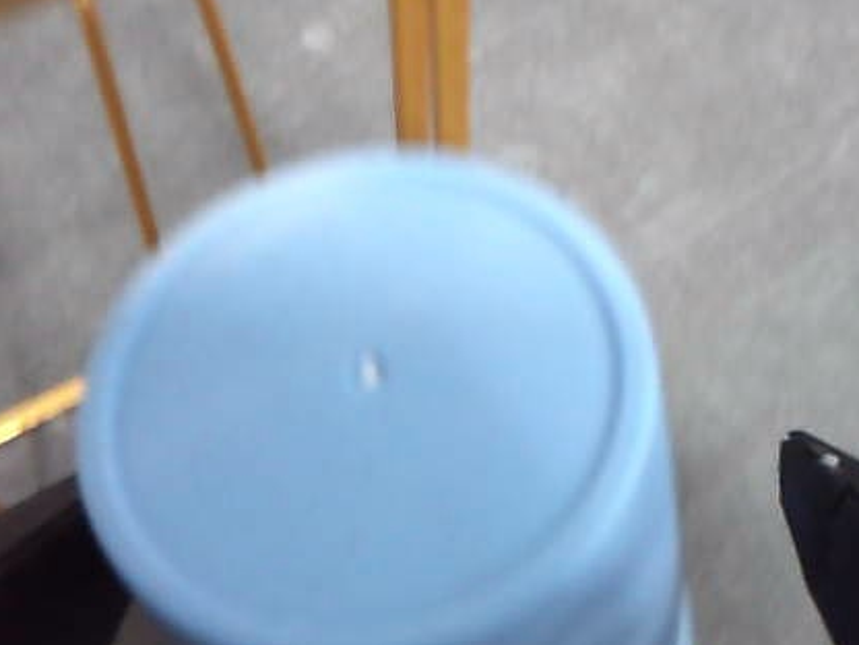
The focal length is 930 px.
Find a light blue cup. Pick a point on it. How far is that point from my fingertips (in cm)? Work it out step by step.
Where the fingertips would meet: at (477, 503), depth: about 12.3 cm
Light blue cup: at (374, 453), depth: about 8.7 cm
Ahead = object depth - fingertip depth = 8.7 - 12.3 = -3.6 cm
Right of the fingertips: about -1.0 cm
Down from the fingertips: about -1.3 cm
Straight-line distance = sqrt(ahead^2 + right^2 + down^2) = sqrt((-3.6)^2 + (-1.0)^2 + (-1.3)^2) = 4.0 cm
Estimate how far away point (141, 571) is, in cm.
8.1
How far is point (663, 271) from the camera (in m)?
0.279
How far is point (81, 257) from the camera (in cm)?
28.2
